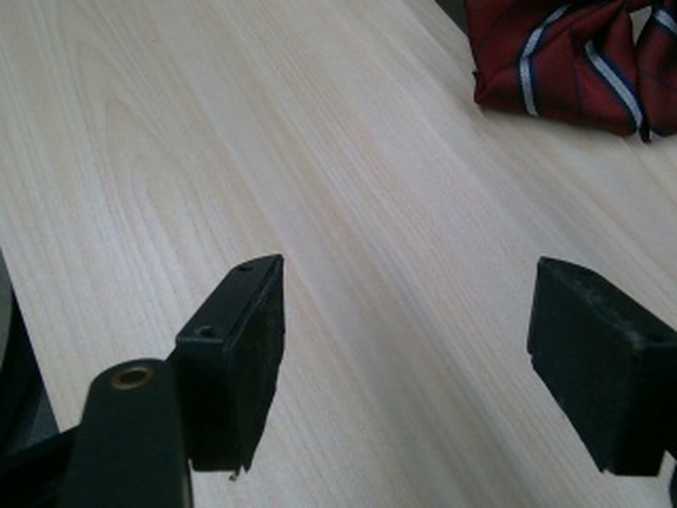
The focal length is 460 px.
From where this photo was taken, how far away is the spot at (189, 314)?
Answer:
Close to 18.7 centimetres.
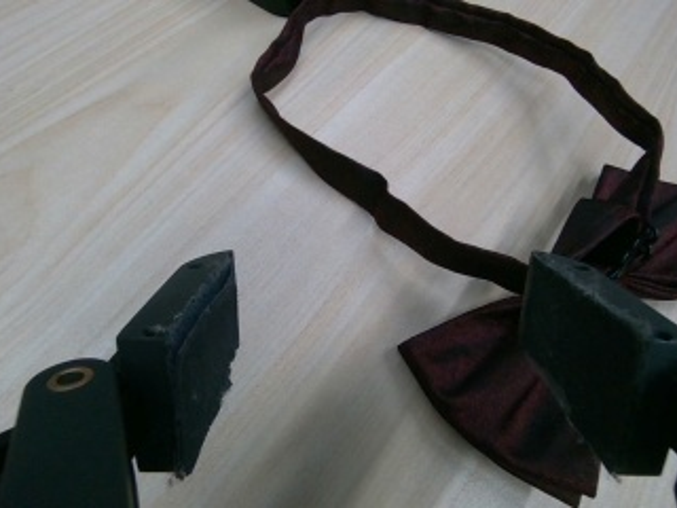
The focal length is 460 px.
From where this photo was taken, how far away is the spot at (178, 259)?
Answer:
Close to 14.7 centimetres.
